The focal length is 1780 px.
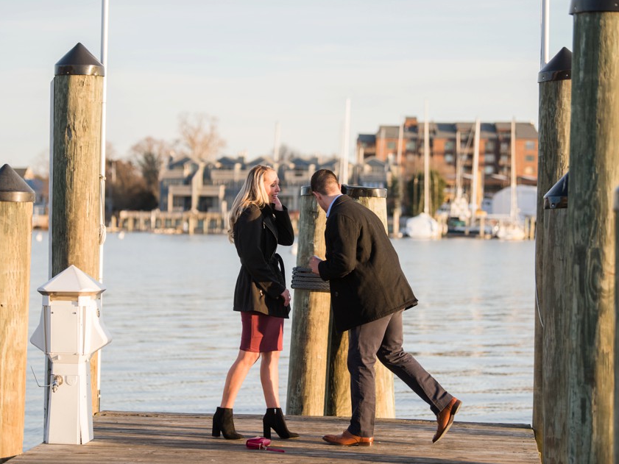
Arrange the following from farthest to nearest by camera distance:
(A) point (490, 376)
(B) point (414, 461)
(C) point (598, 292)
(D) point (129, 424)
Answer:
(A) point (490, 376) > (D) point (129, 424) > (B) point (414, 461) > (C) point (598, 292)

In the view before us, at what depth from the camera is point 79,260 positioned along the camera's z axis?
42.8 feet

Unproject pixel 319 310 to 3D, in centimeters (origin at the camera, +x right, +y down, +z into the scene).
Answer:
(8, 68, 1536)

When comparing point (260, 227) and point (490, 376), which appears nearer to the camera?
point (260, 227)

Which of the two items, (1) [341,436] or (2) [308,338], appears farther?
(2) [308,338]

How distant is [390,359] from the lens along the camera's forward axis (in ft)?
40.0

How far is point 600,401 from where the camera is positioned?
8.70 meters

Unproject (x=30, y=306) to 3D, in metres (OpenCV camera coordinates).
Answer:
(-8.54, 2.27, 54.59)

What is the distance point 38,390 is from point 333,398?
1392cm

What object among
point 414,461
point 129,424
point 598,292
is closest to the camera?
point 598,292

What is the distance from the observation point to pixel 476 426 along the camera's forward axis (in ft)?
44.1

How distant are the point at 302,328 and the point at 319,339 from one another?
6.9 inches

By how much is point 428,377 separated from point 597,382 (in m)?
3.61

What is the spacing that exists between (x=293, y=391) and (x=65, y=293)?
4361 millimetres

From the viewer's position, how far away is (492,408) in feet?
86.4

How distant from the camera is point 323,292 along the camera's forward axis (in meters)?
15.3

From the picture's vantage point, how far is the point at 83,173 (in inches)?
510

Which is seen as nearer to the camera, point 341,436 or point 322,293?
point 341,436

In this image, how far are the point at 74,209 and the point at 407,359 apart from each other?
269cm

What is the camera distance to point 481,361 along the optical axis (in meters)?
35.2

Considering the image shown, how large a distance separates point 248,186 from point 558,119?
2235mm

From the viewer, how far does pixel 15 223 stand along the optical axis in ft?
37.2

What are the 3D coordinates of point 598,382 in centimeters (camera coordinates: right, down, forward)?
(140, 73, 868)
